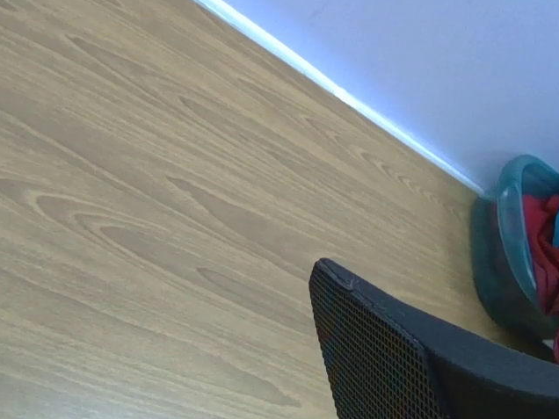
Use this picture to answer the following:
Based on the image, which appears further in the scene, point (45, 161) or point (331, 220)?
point (331, 220)

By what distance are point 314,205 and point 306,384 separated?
19.1 centimetres

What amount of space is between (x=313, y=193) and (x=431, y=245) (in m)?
0.198

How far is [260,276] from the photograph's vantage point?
54.7 centimetres

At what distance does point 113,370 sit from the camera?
413mm

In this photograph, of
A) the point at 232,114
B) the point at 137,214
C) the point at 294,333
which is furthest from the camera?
the point at 232,114

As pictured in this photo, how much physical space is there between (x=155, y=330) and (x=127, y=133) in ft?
0.584

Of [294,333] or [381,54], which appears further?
[381,54]

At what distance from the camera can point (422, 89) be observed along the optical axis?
2.489ft

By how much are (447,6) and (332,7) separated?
121 mm

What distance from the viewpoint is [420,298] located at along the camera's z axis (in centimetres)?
69.9

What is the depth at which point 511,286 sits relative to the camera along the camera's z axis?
740 mm

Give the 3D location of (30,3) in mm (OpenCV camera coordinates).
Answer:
(-223, -186, 479)

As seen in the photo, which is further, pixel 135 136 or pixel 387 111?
pixel 387 111

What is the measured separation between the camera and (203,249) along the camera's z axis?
1.680 feet

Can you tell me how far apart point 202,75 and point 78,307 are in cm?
28.9

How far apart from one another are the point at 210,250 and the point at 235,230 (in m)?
0.039

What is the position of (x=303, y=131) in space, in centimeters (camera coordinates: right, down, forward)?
(2.5, -9.0, 67.1)

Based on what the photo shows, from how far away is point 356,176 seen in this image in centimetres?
70.6

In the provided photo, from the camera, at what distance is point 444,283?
0.744 m

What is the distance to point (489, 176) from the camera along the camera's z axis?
883mm

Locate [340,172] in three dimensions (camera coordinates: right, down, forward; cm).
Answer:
(6.7, -4.3, 68.7)

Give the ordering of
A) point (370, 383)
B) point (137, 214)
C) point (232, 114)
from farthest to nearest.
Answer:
point (232, 114), point (137, 214), point (370, 383)
